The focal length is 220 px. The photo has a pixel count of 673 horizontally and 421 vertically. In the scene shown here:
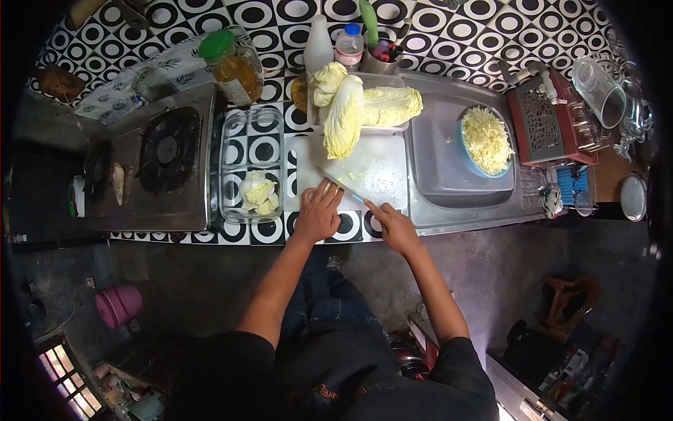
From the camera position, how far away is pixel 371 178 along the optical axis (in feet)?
1.801

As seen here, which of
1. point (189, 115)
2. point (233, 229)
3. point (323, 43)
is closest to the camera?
point (323, 43)

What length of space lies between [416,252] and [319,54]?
0.486 meters

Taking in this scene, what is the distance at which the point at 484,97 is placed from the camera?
58.4 centimetres

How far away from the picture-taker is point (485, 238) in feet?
4.669

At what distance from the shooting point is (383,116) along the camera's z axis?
0.436 m

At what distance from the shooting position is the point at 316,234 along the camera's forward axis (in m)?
0.513

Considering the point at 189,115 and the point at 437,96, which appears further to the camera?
the point at 437,96

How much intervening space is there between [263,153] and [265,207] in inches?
5.70

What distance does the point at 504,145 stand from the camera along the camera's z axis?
0.418m

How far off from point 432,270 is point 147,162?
74.4 cm

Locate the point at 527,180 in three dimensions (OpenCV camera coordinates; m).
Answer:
(0.774, -0.092, 0.603)

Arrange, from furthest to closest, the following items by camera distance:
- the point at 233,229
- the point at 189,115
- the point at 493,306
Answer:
the point at 493,306 > the point at 233,229 > the point at 189,115

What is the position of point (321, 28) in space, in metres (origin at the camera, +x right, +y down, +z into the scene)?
(-0.027, -0.347, 0.323)

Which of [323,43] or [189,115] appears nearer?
[323,43]

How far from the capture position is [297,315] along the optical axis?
55.6cm

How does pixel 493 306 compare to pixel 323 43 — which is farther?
pixel 493 306

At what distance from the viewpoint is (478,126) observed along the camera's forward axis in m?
0.430

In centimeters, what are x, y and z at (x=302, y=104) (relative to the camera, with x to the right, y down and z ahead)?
(-9.0, -27.1, 54.1)

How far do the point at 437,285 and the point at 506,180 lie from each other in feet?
1.541

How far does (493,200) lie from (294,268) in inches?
28.66

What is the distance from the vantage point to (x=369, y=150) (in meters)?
0.550

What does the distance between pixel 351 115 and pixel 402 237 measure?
0.281m
